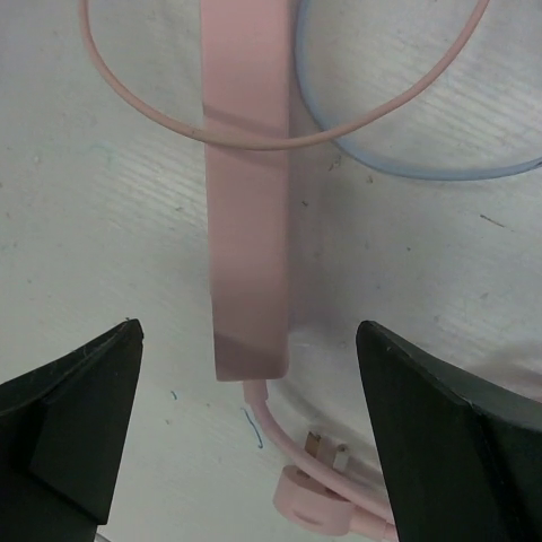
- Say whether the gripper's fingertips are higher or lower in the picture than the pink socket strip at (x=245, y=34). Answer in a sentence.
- In the picture, the gripper's fingertips appear lower than the pink socket strip at (x=245, y=34).
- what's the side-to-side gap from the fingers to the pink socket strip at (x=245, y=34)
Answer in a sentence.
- The side offset from the fingertips to the pink socket strip at (x=245, y=34) works out to 0.1 cm left.
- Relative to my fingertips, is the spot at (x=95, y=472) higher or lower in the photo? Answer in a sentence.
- The spot at (x=95, y=472) is lower in the photo.
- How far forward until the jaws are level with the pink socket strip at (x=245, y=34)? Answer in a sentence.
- In the gripper's forward direction, the gap from the tips to the pink socket strip at (x=245, y=34) measures 5.8 cm.
